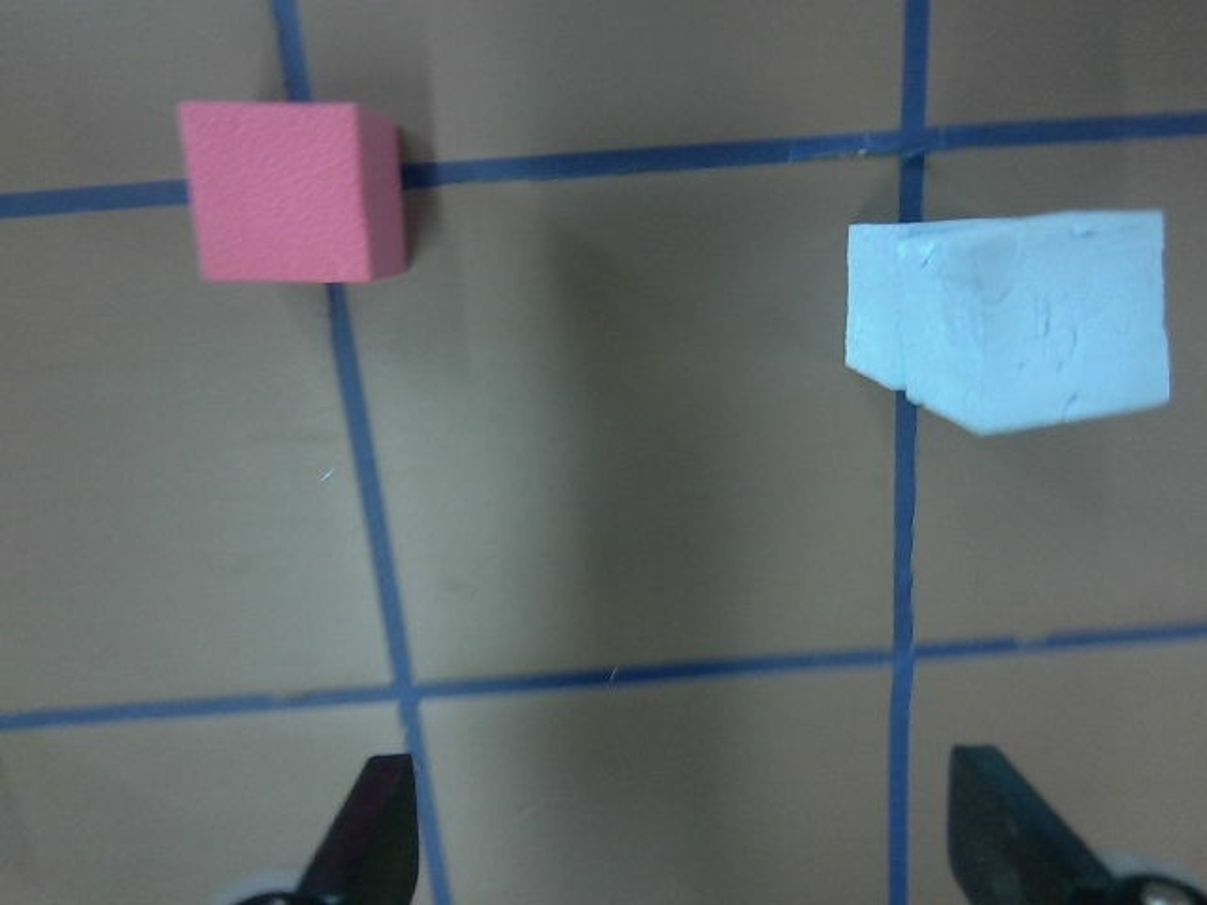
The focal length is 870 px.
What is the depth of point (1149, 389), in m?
0.265
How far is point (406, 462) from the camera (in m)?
0.389
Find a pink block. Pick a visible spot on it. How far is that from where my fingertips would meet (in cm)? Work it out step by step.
Where the fingertips would meet: pixel (676, 769), depth ≈ 16.0 cm
Pink block: pixel (295, 183), depth ≈ 29.8 cm
Forward = object depth - fingertip depth = 29.8 - 16.0 = 13.8 cm
Right of the fingertips ≈ -11.9 cm
Down from the fingertips ≈ -15.0 cm
Distance = √(forward² + right² + down²) = √(13.8² + (-11.9)² + (-15.0)²) = 23.6 cm
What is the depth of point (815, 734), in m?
0.430
